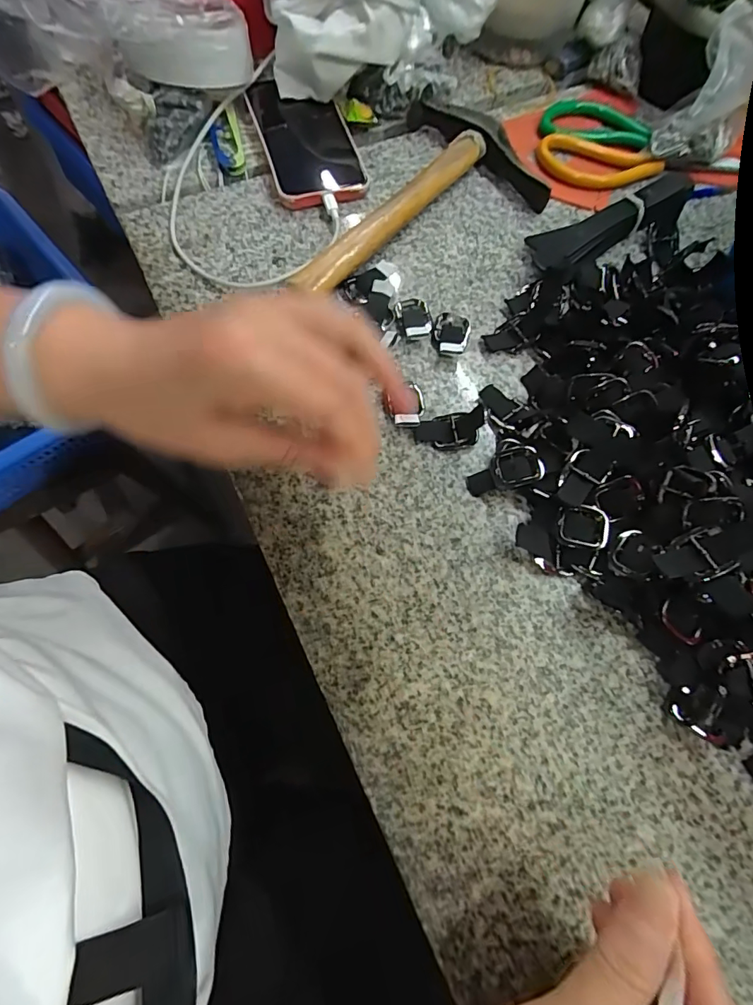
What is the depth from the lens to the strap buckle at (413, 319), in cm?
33.7
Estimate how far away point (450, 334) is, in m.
0.33
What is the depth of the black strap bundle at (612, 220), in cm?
36.6
